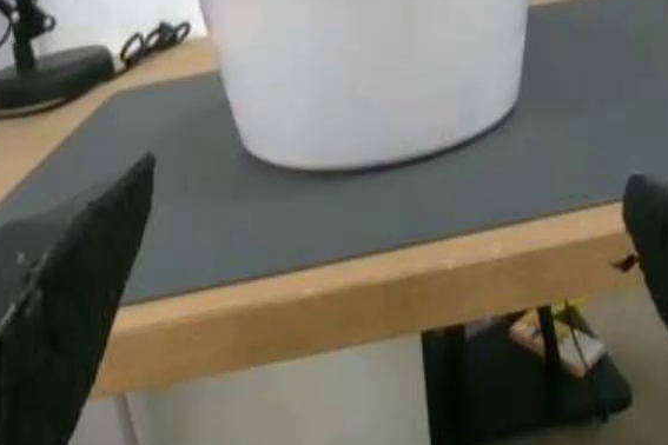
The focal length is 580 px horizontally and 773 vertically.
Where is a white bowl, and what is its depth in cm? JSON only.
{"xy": [368, 40], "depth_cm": 29.5}
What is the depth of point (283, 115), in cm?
32.5
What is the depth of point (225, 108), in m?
0.489
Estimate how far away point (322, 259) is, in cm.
27.0
